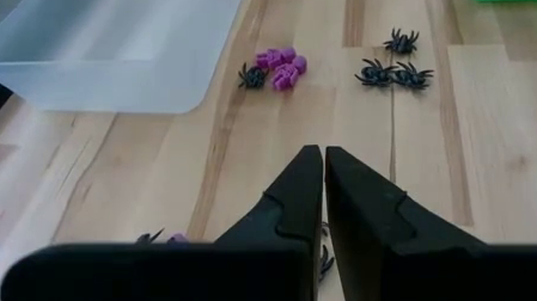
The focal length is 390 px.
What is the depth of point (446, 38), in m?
0.322
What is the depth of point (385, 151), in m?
0.262
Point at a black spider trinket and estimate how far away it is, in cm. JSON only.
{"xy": [254, 75], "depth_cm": 32.7}
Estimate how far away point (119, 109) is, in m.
0.326
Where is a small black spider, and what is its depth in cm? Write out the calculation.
Location: (413, 79)
Edges: (395, 71), (426, 80)
Span in the image = sqrt((426 - 395)^2 + (80 - 71)^2) = 32 px
Physical span ≈ 2.4 cm
Distance = focal length * physical span / span in the image = 390 * 2.4 / 32 = 29.2 cm
